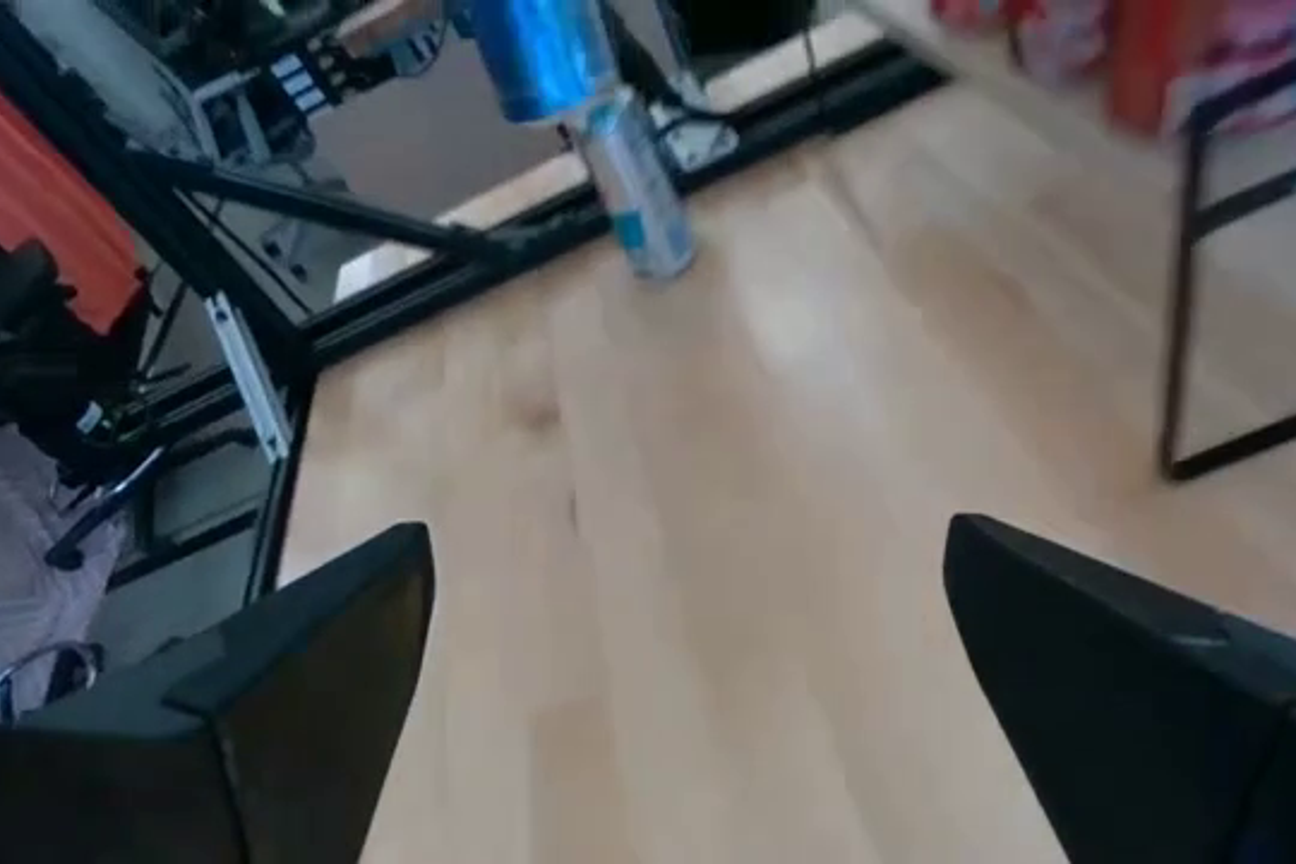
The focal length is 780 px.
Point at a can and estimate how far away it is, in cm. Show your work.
Location: (618, 142)
Edges: (600, 101), (673, 276)
Size in pixels = sqrt((673 - 600)^2 + (276 - 101)^2) = 190 px
Physical size ≈ 13.5 cm
Depth = focal length * physical size / size in pixels = 780 * 13.5 / 190 = 55.4 cm
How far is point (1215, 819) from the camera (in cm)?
6.5
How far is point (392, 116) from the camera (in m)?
1.927
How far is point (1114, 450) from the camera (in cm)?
36.6
